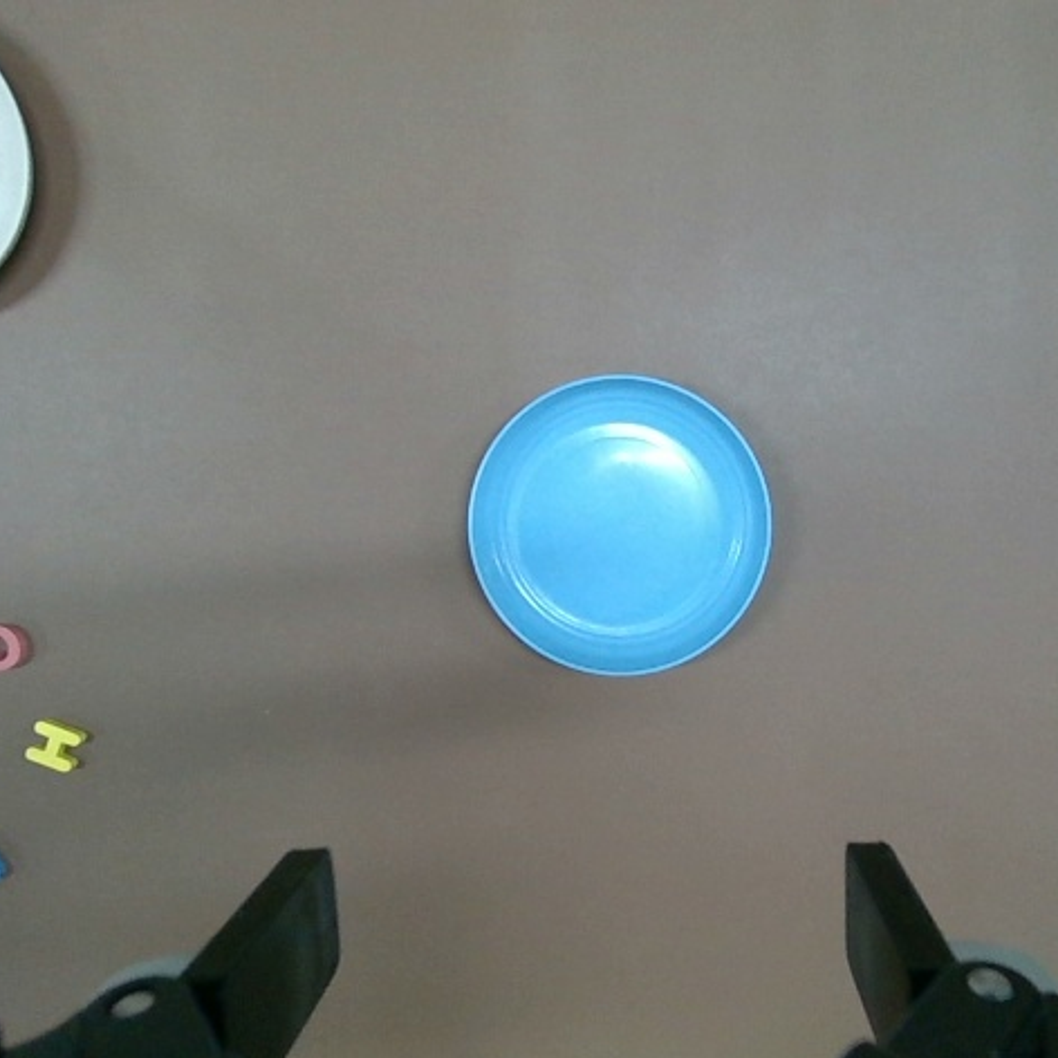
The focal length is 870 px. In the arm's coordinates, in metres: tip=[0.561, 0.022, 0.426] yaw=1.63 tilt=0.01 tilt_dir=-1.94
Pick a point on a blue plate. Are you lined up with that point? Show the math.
Blue plate: at (617, 525)
Going straight down, the gripper lands at: (635, 560)
Error right in the image ≈ -0.012 m
Error up in the image ≈ 0.024 m
Image right, in the arm's axes = (cos(yaw), sin(yaw)) = (cos(1.63), sin(1.63)) = (-0.059, 0.998)
Image up, in the arm's axes = (-sin(yaw), cos(yaw)) = (-0.998, -0.059)
Move = error right · image right + error up · image up = -0.012 · (-0.059, 0.998) + 0.024 · (-0.998, -0.059) = (-0.023, -0.013) m
Goal = tip + move = (0.561, 0.022) + (-0.023, -0.013) = (0.538, 0.009) m
Distance to move = √((-0.023)² + (-0.013)²) = 0.026 m
Lined up (within 0.02 m)? 0.026 ≥ 0.02, so no
